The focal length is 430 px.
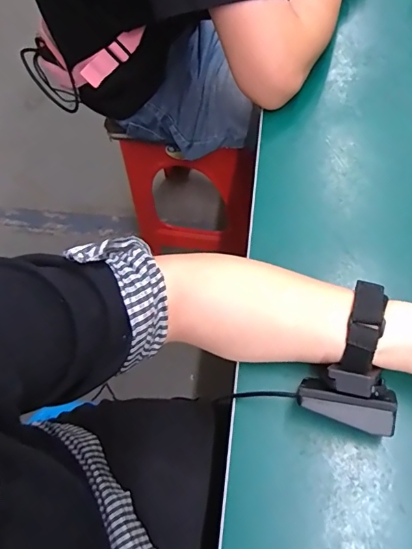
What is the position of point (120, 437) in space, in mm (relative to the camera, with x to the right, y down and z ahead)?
(-90, 180, 513)

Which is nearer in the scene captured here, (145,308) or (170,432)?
(145,308)

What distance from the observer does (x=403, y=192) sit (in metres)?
0.419

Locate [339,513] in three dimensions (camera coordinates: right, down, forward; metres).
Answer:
(0.100, 0.175, 0.312)

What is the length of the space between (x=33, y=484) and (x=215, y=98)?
23.89 inches

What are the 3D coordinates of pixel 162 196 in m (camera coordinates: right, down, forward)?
(-0.130, -0.258, 1.415)

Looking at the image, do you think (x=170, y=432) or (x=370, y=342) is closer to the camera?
(x=370, y=342)

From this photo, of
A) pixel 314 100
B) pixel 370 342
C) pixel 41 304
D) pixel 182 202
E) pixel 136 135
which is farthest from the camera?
pixel 182 202

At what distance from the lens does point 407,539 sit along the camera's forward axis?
0.961 feet

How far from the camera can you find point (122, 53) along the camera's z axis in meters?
0.697

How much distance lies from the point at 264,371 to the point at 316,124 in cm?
29.8

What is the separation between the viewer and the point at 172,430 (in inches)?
19.84

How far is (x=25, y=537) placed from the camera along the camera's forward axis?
0.393 m

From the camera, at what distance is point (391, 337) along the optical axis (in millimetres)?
291

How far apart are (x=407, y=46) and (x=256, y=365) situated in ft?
1.551

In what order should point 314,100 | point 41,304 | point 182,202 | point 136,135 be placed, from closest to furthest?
point 41,304 < point 314,100 < point 136,135 < point 182,202

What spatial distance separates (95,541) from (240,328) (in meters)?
0.236

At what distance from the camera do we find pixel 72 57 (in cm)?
72.2

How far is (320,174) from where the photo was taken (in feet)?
1.464

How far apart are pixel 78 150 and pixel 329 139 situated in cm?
127.7

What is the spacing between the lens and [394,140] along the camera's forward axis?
0.447 meters

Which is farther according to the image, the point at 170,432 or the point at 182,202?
the point at 182,202

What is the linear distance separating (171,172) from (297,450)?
1.197m
